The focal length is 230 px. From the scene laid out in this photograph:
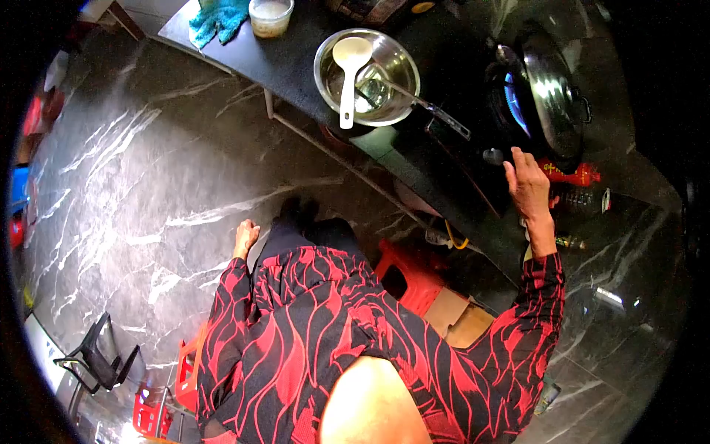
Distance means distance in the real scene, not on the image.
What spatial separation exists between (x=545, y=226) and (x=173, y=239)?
5.043ft

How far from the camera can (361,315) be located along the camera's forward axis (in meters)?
0.254

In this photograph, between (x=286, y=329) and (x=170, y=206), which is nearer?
(x=286, y=329)

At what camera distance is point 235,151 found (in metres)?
1.052

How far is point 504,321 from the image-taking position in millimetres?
308

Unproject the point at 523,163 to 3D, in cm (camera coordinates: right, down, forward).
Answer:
(27.6, -9.6, 28.8)

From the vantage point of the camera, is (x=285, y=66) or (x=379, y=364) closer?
(x=379, y=364)

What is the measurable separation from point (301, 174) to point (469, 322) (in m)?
1.160

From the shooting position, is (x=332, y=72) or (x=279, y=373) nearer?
(x=279, y=373)

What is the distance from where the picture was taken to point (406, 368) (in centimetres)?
19.4

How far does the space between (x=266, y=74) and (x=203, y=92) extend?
3.075 feet

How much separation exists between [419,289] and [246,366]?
986 millimetres

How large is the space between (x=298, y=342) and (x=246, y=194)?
108.9 centimetres

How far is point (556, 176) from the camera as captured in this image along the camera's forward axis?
2.047 feet

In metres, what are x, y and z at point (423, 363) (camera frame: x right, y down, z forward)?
(0.078, 0.158, 0.212)

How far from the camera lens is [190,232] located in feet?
3.411

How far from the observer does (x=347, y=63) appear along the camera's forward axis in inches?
14.15

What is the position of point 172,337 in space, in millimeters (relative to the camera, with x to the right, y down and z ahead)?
(-1417, 895, 1175)

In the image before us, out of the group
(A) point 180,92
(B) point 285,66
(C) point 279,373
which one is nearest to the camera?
(C) point 279,373

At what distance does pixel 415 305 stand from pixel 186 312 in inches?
56.82

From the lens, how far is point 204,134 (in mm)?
965

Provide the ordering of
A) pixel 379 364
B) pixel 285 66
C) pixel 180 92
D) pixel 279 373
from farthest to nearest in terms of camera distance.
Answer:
pixel 180 92 → pixel 285 66 → pixel 379 364 → pixel 279 373

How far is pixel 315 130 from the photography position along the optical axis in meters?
1.046
